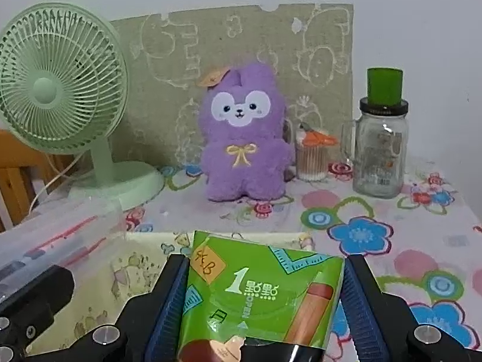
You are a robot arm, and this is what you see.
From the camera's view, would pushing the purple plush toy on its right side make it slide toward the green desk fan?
yes
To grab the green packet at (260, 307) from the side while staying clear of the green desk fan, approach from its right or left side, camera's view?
right
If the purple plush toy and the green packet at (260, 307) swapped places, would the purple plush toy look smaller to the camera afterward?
no
